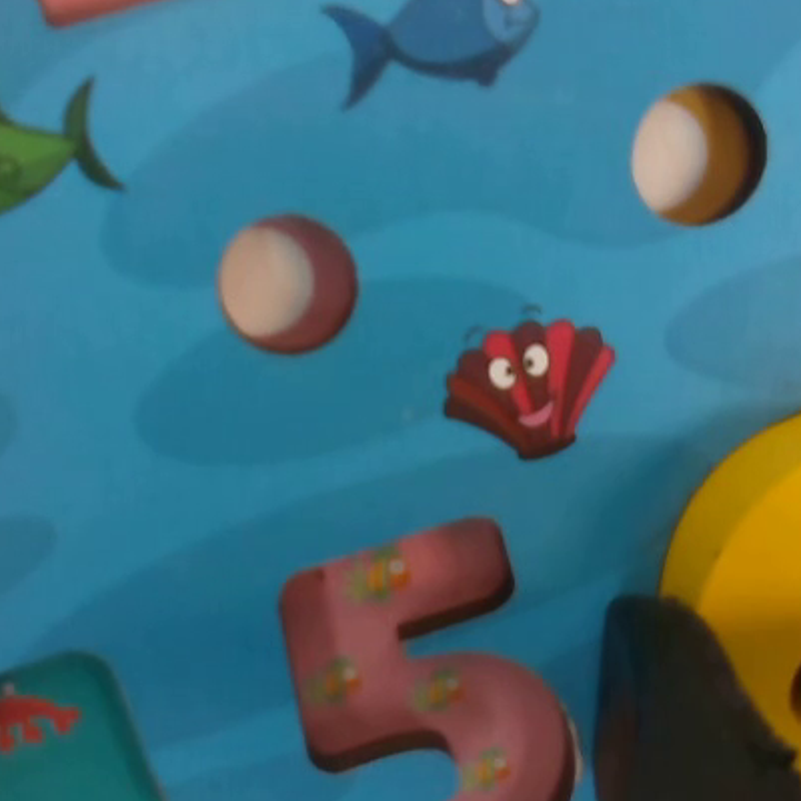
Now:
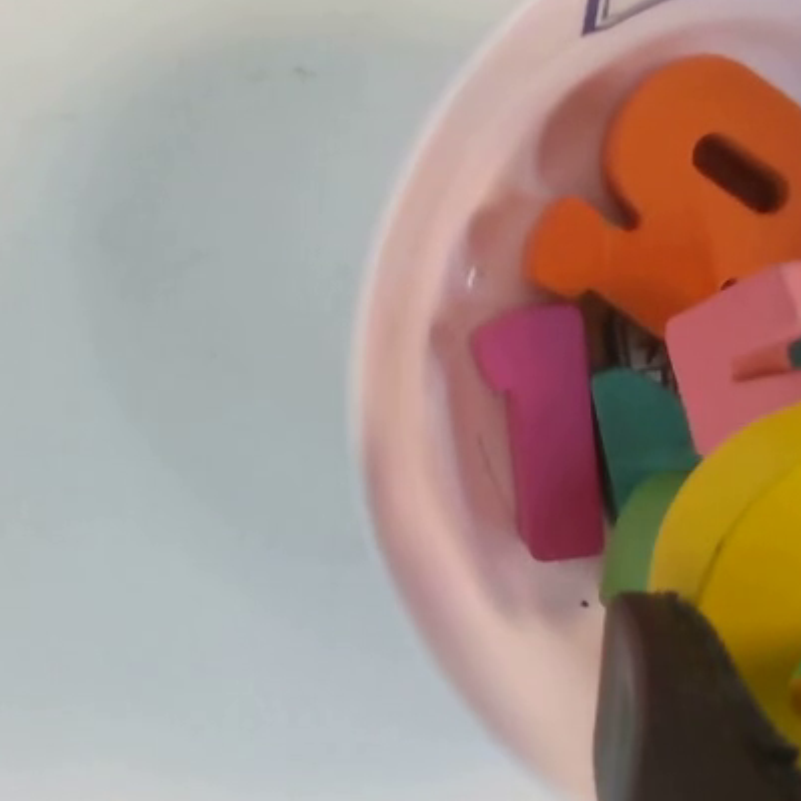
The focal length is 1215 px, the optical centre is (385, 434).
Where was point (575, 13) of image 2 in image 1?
out of view
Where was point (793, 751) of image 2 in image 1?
on the gripper
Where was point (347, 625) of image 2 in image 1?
out of view
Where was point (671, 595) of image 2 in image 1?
on the gripper
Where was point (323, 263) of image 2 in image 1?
out of view
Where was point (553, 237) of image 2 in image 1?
out of view
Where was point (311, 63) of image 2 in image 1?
out of view
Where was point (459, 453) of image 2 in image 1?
out of view
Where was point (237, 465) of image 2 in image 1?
out of view
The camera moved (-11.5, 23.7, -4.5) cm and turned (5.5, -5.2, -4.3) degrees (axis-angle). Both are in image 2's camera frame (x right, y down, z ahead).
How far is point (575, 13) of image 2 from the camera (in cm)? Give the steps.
In image 1: out of view, so can't triangulate
Depth ≈ 14.8 cm
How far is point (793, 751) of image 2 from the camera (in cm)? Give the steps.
In image 1: it moves with the camera, so can't triangulate
Depth ≈ 8.4 cm
